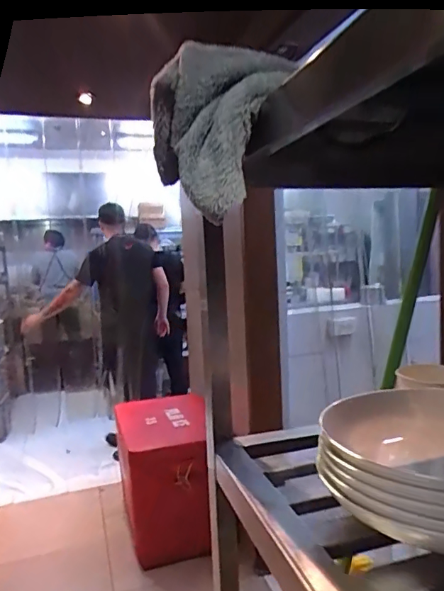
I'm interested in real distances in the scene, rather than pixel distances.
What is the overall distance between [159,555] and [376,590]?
193.8 centimetres

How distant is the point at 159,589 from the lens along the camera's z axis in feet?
6.399

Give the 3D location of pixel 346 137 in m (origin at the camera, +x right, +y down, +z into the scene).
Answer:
(0.114, -0.146, 0.429)

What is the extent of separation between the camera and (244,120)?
39.8 cm

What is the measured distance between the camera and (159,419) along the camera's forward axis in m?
2.383

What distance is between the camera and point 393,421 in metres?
0.569

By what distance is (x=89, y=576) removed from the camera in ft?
6.999

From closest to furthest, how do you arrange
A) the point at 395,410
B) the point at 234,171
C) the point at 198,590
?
the point at 234,171, the point at 395,410, the point at 198,590

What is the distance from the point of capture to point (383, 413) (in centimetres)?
57.8

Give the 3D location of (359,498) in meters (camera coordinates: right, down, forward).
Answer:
(0.123, 0.182, 0.417)

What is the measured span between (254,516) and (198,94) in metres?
0.430

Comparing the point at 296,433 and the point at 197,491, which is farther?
the point at 197,491

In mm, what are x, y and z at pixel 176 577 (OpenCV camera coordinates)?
(-193, 1191, 1973)

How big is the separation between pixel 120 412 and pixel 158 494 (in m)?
0.565

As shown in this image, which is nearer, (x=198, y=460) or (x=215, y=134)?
(x=215, y=134)

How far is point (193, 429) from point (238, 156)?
6.612 ft

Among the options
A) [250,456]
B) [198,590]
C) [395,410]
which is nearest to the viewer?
[395,410]

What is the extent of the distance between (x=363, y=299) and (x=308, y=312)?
34.1 centimetres

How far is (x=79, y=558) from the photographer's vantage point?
7.355ft

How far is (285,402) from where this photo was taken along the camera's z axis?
2.344m

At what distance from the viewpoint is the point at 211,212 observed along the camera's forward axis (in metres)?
0.398

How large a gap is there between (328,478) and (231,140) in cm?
32.9

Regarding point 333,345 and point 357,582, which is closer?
point 357,582
